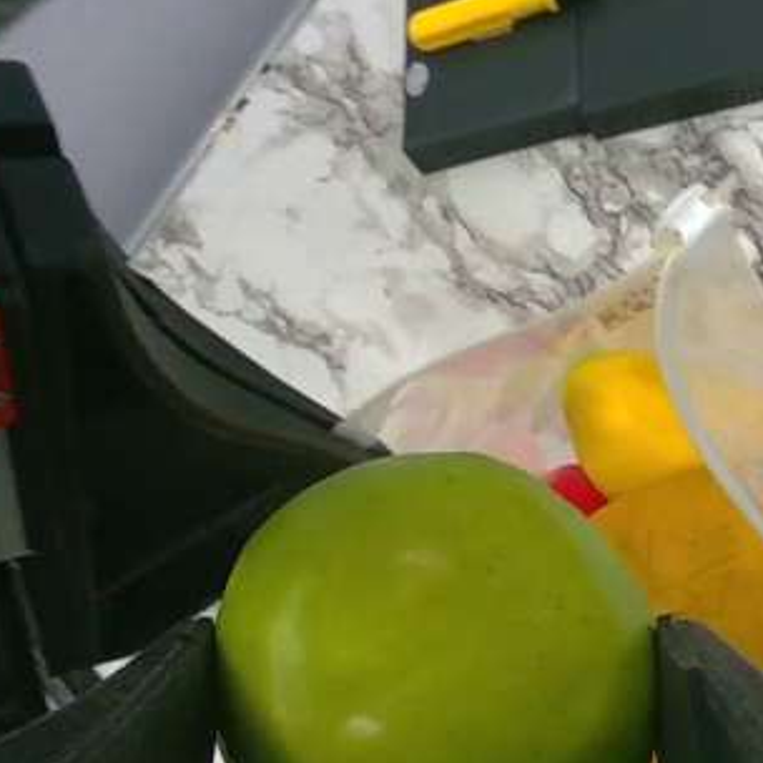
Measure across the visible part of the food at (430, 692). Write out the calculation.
Real size ≈ 5.8 cm
Edges: (225, 697), (655, 687)
Apparent size = √((655 − 225)² + (697 − 687)²) = 430 px
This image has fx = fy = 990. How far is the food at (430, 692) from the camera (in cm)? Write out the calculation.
Distance = focal length × real size ÷ apparent size = 990 × 5.8 ÷ 430 = 13.4 cm
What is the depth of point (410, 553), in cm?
13.0
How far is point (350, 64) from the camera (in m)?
0.58
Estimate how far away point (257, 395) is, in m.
0.19
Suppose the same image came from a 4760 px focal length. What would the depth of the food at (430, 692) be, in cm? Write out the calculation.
Distance = focal length × real size ÷ apparent size = 4760 × 5.8 ÷ 430 = 64.2 cm
